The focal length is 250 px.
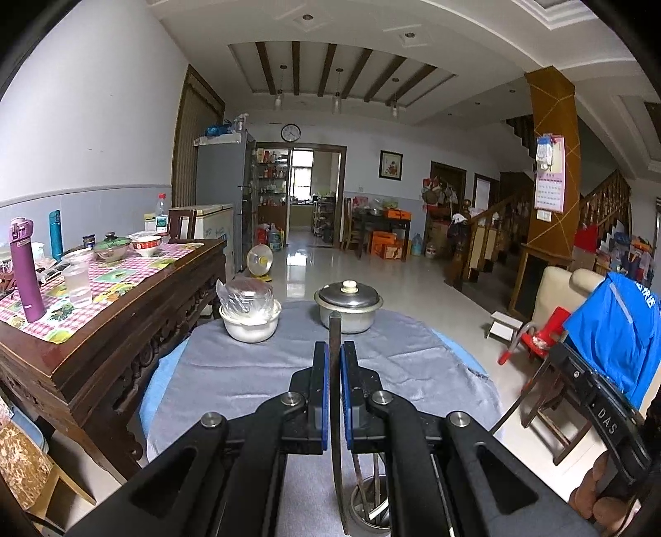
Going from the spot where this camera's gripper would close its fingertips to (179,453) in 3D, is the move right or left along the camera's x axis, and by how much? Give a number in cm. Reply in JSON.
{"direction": "left", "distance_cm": 4.4}

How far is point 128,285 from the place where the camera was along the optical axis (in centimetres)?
47.9

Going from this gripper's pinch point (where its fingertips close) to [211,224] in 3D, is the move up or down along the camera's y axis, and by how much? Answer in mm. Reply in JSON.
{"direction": "up", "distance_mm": 518}

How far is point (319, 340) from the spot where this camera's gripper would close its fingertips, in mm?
624

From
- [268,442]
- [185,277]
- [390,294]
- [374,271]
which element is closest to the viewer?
[268,442]

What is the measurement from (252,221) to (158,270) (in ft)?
10.579

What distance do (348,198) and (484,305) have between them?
3276 mm

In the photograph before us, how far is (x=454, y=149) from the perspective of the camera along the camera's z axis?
451.8 cm

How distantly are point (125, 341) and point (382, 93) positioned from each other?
4.346 meters

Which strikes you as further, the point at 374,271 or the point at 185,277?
the point at 374,271

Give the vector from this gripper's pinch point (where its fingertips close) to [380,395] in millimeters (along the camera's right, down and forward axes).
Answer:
(18, 4, -50)

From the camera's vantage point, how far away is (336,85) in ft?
9.745

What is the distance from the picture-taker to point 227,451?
0.203 ft

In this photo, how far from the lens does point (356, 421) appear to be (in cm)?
7.2

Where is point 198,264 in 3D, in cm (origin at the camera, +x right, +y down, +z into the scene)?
(-46.2, -6.8, 80.5)

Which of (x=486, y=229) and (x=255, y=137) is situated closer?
(x=486, y=229)

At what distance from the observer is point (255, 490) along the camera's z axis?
0.045 meters

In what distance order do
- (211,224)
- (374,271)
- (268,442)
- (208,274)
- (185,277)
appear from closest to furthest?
(268,442) → (185,277) → (208,274) → (211,224) → (374,271)

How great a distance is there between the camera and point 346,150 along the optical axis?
14.598 ft

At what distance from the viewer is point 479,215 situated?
2.913 m

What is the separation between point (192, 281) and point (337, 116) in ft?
15.553

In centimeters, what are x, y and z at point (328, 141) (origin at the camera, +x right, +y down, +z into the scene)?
(-3.0, -273.3, 436.0)

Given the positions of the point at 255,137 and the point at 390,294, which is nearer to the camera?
the point at 390,294

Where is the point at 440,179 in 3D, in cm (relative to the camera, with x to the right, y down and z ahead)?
(237.7, -223.8, 479.4)

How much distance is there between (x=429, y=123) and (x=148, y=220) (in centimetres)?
528.2

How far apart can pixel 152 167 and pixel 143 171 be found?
6.20 inches

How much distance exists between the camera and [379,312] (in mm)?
947
